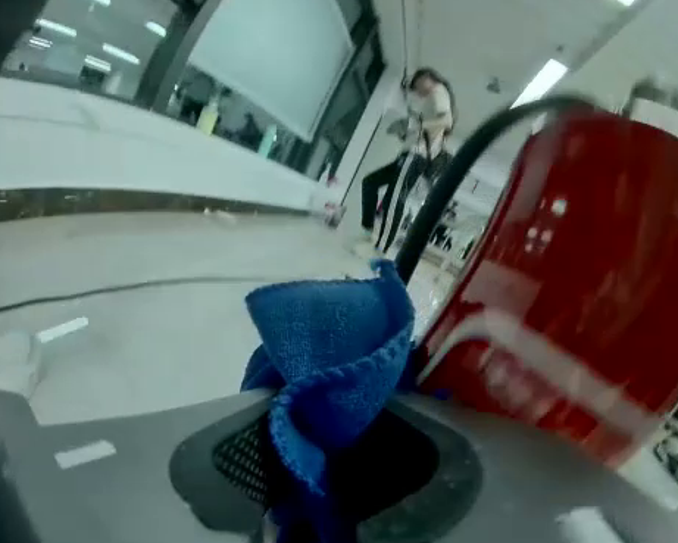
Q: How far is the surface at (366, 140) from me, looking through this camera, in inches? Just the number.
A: 108.9
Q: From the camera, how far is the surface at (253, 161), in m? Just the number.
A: 1.158
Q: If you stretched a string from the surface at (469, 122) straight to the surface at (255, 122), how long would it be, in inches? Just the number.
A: 154.3
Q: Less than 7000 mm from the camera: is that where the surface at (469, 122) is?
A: Yep.
